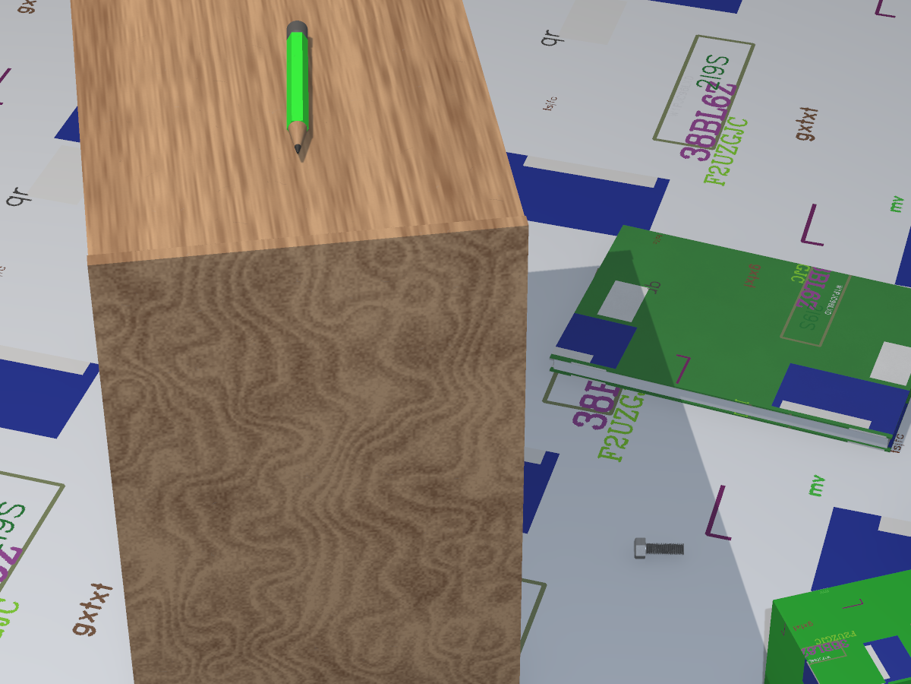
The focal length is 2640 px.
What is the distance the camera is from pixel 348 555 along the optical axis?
116.7cm

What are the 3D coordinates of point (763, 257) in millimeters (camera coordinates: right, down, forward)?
(173, -48, 1483)

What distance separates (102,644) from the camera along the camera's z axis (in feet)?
4.141

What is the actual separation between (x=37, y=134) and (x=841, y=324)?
1.652ft

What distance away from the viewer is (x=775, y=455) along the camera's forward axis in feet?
4.487

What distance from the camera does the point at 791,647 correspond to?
3.841 ft

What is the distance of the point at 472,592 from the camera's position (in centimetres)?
119.3

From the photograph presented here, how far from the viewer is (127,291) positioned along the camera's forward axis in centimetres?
105.9

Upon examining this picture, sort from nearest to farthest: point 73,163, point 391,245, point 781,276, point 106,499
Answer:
point 391,245, point 106,499, point 781,276, point 73,163

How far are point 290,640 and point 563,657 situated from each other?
5.54 inches

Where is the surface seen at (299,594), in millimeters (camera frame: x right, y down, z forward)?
(-70, 113, 1178)

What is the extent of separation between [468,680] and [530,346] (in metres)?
0.263

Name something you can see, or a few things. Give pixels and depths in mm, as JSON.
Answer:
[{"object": "bolt", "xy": [655, 548], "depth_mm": 1305}]

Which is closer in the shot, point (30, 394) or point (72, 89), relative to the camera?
point (30, 394)

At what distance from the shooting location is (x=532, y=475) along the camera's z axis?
135.6 cm

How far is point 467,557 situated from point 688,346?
0.286 metres

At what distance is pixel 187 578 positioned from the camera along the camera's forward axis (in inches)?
45.74

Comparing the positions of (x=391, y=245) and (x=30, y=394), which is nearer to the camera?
(x=391, y=245)
